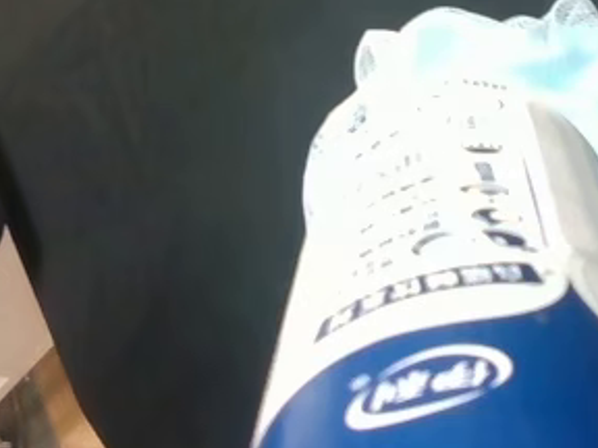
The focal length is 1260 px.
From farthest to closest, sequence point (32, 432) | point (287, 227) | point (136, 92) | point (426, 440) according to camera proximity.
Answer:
point (32, 432)
point (136, 92)
point (287, 227)
point (426, 440)

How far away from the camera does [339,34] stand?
0.424 metres

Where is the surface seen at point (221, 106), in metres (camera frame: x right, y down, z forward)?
(-0.027, -0.042, 0.452)

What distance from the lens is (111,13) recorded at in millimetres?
491

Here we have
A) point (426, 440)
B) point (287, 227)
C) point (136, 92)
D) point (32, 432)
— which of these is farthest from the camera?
point (32, 432)

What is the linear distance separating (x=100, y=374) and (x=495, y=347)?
38.3 cm

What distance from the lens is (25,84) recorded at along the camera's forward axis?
1.683 feet

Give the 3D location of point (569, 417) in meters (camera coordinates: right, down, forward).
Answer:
(0.020, 0.014, 0.092)

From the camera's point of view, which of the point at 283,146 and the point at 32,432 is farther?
the point at 32,432

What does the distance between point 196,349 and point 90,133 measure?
3.88 inches

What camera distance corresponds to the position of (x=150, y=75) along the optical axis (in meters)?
0.473

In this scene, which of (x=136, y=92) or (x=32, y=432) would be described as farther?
(x=32, y=432)

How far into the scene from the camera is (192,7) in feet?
1.529

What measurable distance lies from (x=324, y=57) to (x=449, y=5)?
0.050 meters

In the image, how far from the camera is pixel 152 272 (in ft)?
1.510

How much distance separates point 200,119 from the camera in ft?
1.496

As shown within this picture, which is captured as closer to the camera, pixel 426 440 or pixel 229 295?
pixel 426 440

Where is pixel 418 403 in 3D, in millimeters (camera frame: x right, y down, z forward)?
(9, 14, 95)

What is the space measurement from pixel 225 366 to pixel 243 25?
0.390 ft

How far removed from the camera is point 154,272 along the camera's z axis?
0.460 meters

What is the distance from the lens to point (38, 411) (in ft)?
3.927

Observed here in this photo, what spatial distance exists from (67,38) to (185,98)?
0.226 feet

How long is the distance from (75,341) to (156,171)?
0.230ft
